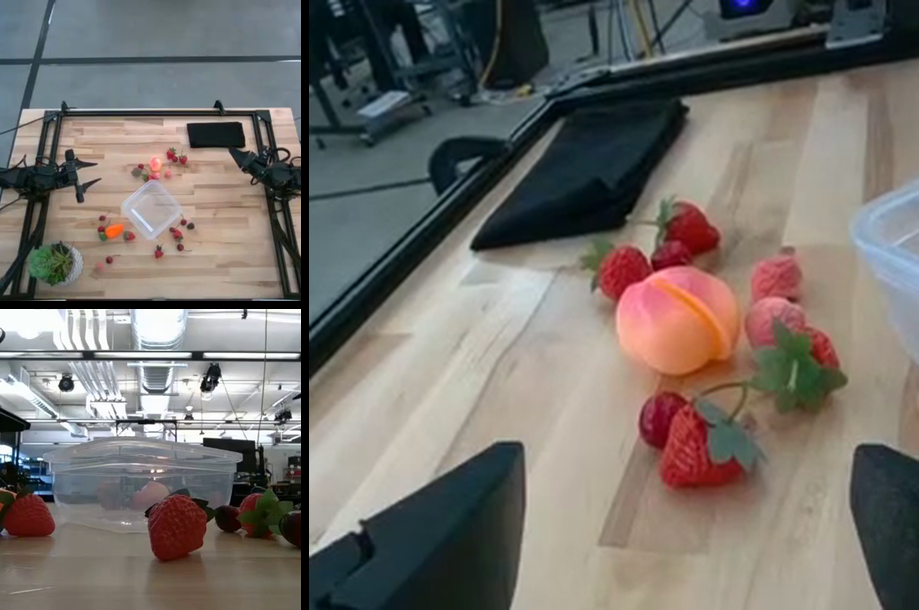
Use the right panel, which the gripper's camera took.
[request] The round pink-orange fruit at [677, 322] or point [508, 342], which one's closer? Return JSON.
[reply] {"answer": "round pink-orange fruit at [677, 322]"}
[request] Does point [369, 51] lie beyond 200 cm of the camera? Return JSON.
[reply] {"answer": true}
